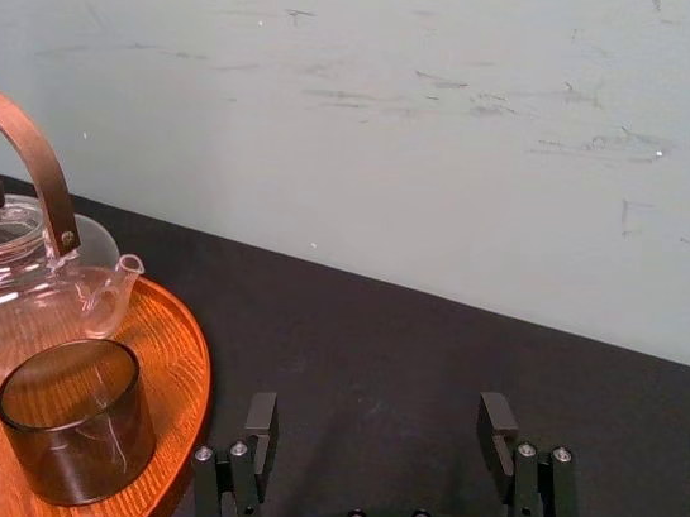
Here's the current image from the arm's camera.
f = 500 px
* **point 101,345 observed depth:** 28.3 cm.
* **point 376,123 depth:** 40.3 cm.
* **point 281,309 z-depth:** 42.7 cm.
